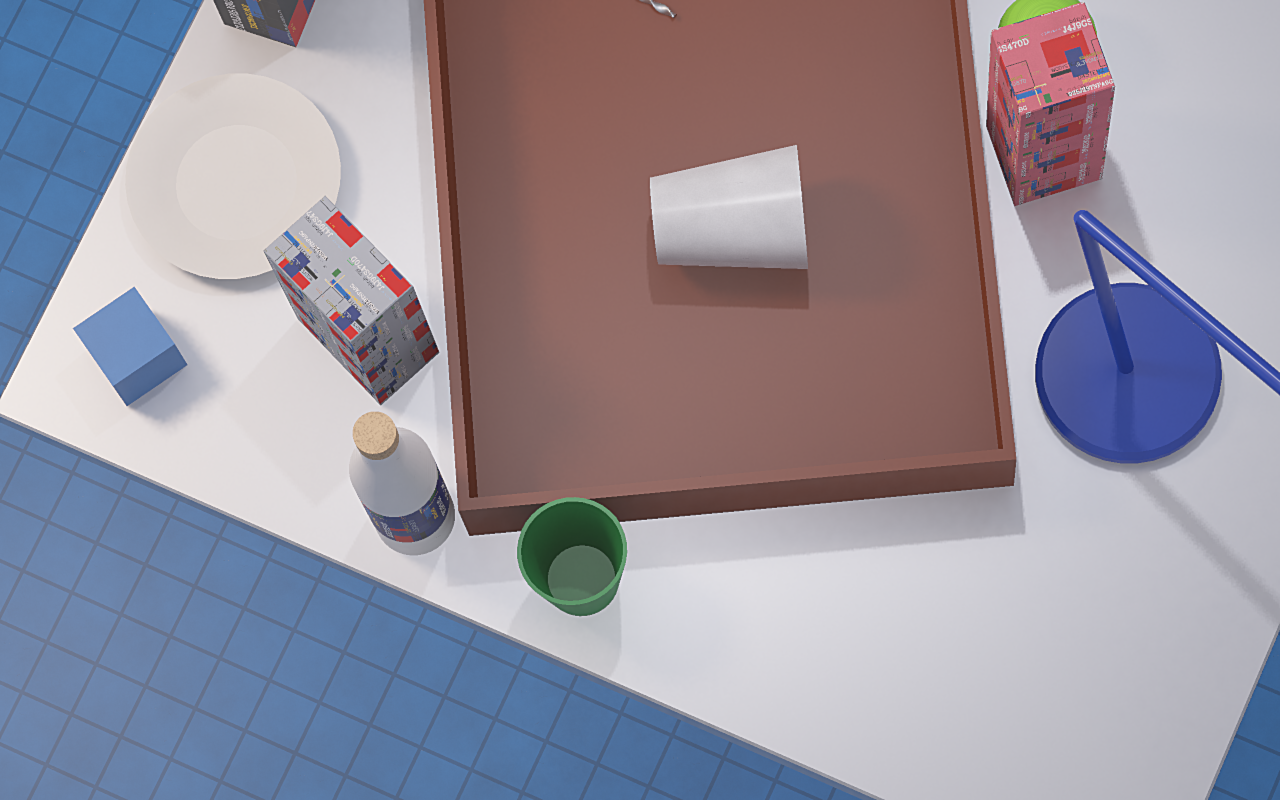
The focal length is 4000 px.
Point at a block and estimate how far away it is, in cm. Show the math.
Pixel: (130, 346)
Opposite edges: (103, 307), (157, 385)
Span in the image = √((157 − 103)² + (385 − 307)²) = 95 px
Real span ≈ 7.1 cm
Distance = focal length × real span ÷ span in the image = 4000 × 7.1 ÷ 95 = 298.9 cm
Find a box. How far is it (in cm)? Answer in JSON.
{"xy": [1049, 103], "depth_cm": 278.7}
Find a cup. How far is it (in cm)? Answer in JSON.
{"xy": [573, 555], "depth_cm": 292.2}
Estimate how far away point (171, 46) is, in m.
3.931
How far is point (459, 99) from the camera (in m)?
3.026
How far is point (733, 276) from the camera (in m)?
2.974
